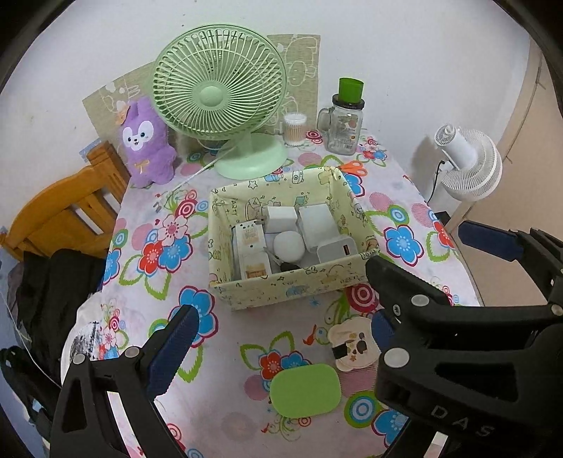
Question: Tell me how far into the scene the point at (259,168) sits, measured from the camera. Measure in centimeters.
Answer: 45.1 centimeters

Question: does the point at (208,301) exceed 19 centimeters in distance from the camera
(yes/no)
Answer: Yes

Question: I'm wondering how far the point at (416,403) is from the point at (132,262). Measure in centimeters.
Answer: 46.3 centimeters

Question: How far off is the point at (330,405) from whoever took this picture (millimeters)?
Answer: 225 millimeters

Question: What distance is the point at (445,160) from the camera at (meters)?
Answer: 0.556 meters

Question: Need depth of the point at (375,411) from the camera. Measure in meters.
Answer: 0.217 meters

